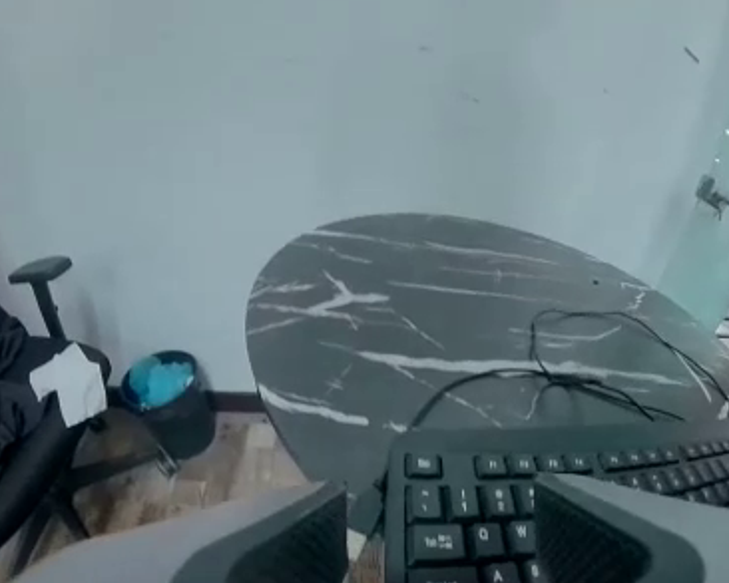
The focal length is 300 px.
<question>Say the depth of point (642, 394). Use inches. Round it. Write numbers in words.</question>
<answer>eight inches</answer>
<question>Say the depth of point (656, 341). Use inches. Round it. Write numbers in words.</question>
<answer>twelve inches</answer>
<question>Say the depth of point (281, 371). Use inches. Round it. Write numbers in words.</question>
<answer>nine inches</answer>
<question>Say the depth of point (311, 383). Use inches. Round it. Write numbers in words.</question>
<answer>nine inches</answer>
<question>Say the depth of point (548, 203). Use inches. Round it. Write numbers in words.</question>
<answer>twenty-eight inches</answer>
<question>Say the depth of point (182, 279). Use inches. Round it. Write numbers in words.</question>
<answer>thirty-one inches</answer>
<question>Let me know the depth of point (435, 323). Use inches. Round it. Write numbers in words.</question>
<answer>twelve inches</answer>
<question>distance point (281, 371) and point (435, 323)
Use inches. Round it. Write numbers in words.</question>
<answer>six inches</answer>
